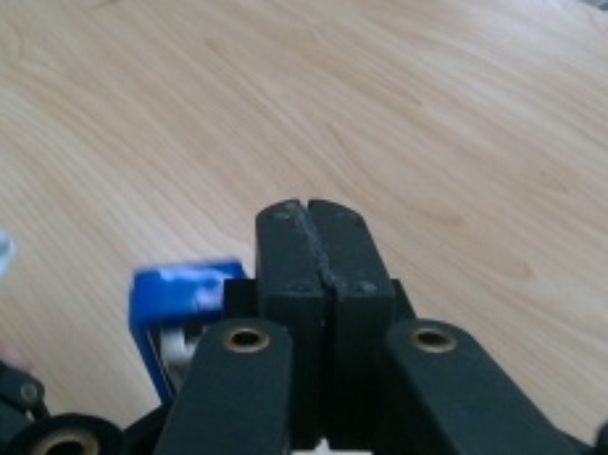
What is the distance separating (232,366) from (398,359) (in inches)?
0.78

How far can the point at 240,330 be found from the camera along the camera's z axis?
72mm

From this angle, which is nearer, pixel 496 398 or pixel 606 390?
pixel 496 398

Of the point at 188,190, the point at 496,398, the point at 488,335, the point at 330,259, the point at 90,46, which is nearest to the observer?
the point at 496,398

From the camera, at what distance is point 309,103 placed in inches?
14.07

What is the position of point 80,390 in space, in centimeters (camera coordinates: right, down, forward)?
(-9.4, 6.9, 23.5)

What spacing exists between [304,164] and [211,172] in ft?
0.17

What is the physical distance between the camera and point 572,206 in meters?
0.32

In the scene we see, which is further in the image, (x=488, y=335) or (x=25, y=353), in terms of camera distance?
(x=488, y=335)

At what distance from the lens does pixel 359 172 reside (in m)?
0.32

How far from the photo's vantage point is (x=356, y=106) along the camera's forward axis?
0.36 m

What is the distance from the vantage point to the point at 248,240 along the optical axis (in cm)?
28.9

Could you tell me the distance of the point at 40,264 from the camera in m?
0.27

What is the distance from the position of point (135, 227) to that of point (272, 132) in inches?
3.97

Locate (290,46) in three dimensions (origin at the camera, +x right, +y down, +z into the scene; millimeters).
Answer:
(-10, -126, 395)

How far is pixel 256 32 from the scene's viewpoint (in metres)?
0.40

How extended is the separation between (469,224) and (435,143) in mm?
61
